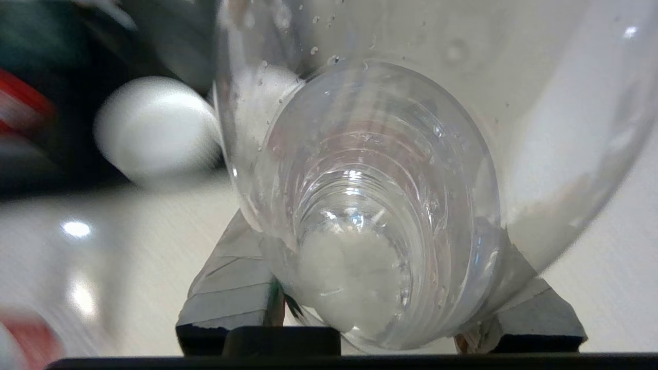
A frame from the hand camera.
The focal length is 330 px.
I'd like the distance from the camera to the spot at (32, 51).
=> About 27.9 centimetres
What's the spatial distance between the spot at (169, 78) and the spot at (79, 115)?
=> About 8.6 centimetres
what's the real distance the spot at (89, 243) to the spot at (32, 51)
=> About 17.1 centimetres
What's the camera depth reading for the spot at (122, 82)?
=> About 31.4 centimetres
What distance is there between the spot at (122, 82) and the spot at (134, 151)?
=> About 7.6 centimetres
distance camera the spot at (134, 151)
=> About 29.3 centimetres
